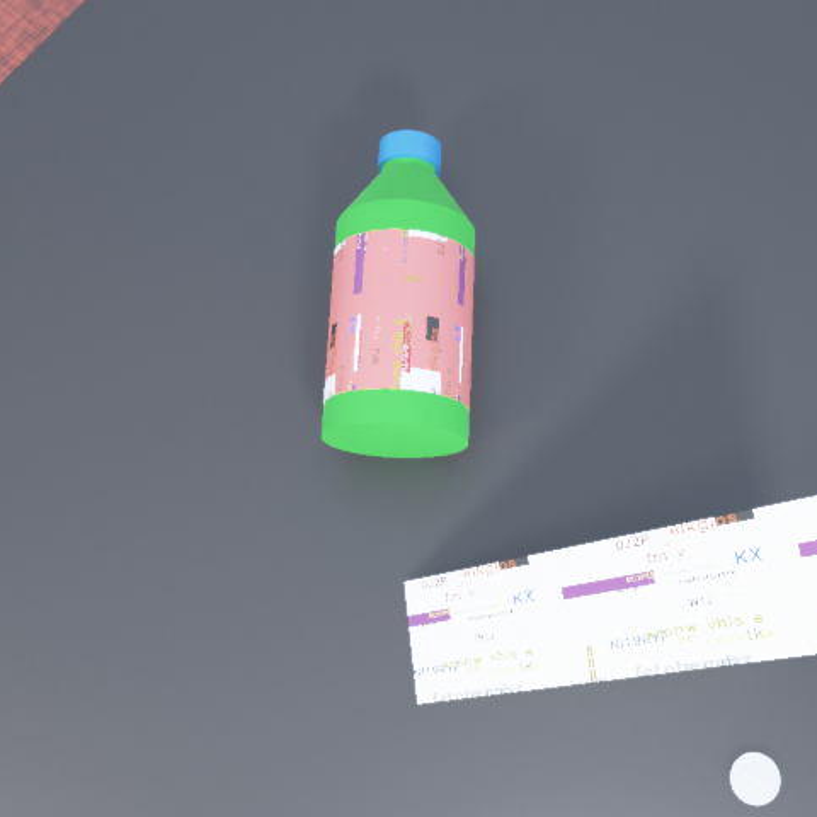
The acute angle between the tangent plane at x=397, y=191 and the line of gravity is 56°.
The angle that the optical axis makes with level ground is 74°.
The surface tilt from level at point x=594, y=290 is 0°.
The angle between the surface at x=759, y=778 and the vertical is 90°.
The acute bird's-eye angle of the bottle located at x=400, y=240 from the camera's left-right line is 87°.
